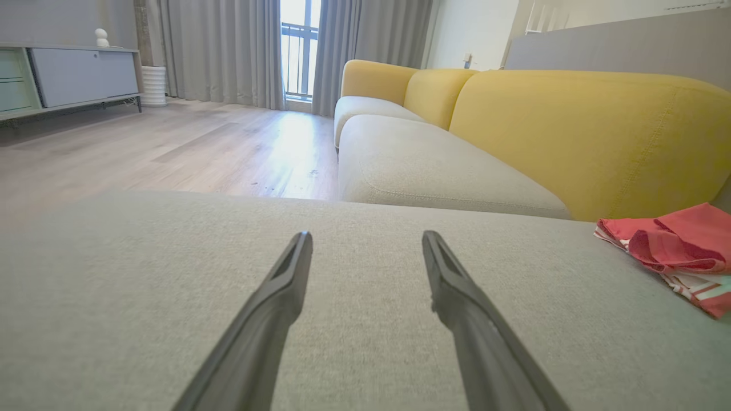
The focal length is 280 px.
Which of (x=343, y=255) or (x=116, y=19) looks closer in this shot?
(x=343, y=255)

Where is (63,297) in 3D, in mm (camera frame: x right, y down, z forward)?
(-229, 61, 199)

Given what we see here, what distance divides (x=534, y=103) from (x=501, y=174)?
14.58 inches

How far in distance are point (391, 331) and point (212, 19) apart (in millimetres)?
3924

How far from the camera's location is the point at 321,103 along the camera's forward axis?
3.431 metres

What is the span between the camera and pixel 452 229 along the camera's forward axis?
1.252ft

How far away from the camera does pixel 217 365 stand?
0.064m

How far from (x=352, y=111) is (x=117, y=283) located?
5.383 feet

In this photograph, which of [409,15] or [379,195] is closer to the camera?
[379,195]

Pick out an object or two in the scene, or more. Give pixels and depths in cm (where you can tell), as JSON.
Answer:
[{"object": "low cabinet", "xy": [75, 75], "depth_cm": 164.5}, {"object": "garment", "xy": [679, 246]}]

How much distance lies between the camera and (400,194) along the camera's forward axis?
0.613m

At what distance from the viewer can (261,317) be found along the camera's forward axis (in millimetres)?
77

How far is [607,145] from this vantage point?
0.660 m

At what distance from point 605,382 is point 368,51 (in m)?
3.664

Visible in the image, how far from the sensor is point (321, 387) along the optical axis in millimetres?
169

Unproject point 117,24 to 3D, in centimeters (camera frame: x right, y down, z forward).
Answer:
(-220.0, -171.3, 233.1)

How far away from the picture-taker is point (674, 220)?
35.1cm

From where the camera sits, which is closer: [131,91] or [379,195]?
[379,195]
